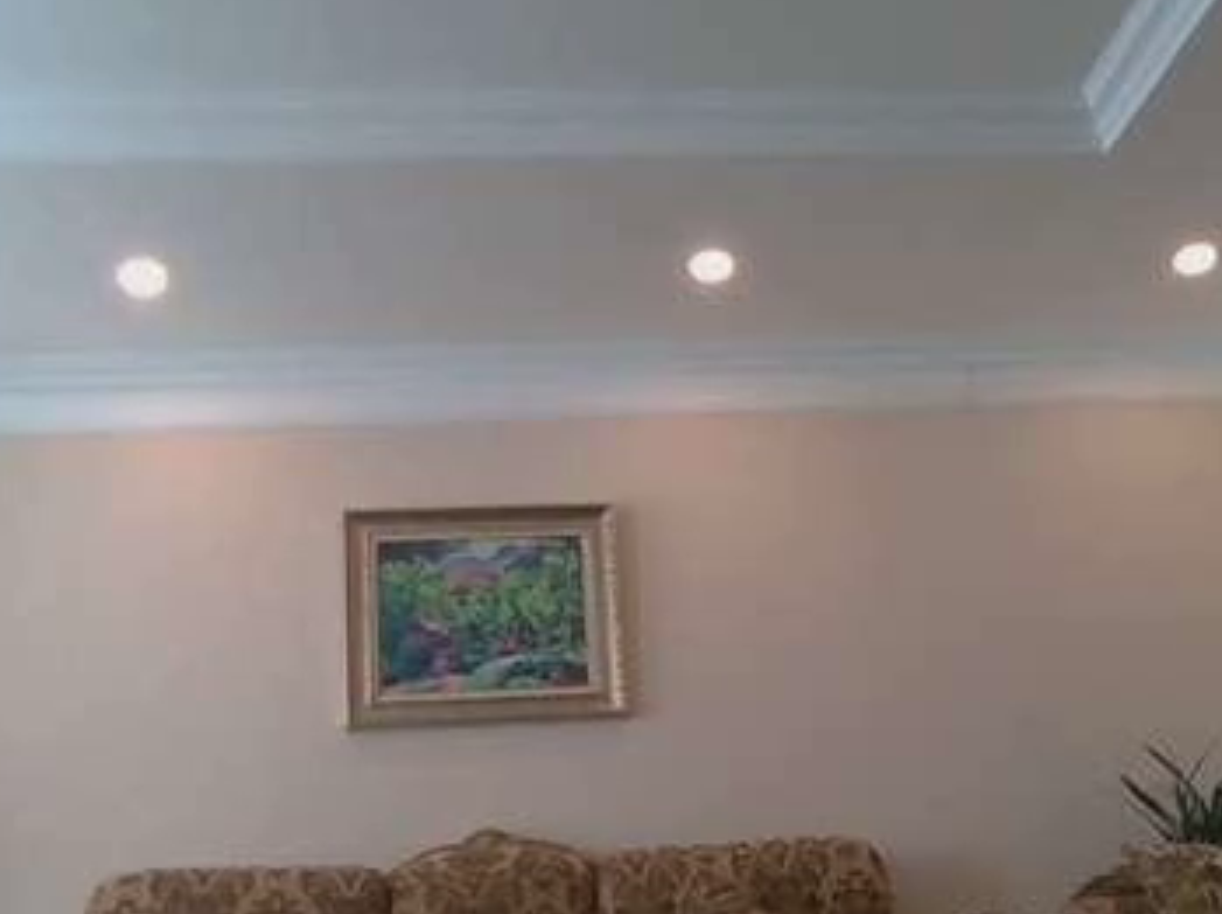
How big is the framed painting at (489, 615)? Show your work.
Real span ~ 74.1 cm
Opposite edges: (349, 619), (622, 613)
Apparent span = sqrt((622 - 349)**2 + (619 - 613)**2) = 273 px
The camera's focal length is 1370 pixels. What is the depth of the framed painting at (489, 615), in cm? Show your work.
Distance from the camera = focal length * real span / apparent span = 1370 * 74.1 / 273 = 371.9 cm
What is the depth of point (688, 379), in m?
3.992
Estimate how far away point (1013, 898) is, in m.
3.628
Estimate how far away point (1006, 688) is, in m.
3.814
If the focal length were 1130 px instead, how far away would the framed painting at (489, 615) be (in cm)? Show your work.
Distance from the camera = focal length * real span / apparent span = 1130 * 74.1 / 273 = 306.7 cm
